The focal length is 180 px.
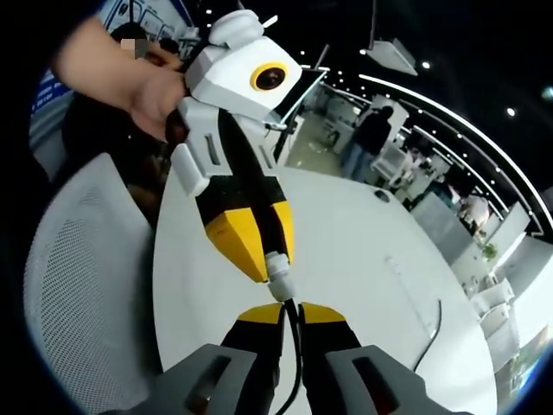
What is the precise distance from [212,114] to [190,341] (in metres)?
0.26

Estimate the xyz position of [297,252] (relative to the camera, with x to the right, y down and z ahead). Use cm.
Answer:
(2.7, 8.1, 38.3)

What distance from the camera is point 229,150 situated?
0.12 m

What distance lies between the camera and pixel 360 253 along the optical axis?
1.517 feet

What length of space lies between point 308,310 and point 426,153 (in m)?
3.94

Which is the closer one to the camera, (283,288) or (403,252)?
(283,288)

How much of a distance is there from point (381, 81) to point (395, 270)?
196.71 inches

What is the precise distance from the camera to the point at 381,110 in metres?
2.24

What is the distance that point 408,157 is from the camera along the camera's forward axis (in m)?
2.30

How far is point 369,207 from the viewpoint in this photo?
2.349ft

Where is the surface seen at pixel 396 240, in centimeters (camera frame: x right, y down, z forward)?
(42.7, 10.0, 60.5)

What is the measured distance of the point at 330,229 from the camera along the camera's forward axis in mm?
491

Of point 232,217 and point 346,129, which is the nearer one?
point 232,217

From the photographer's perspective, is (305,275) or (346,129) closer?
(305,275)

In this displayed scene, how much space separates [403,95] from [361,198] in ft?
16.47

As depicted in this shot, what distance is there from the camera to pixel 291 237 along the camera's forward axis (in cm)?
12.8

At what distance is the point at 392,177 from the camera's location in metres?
2.46
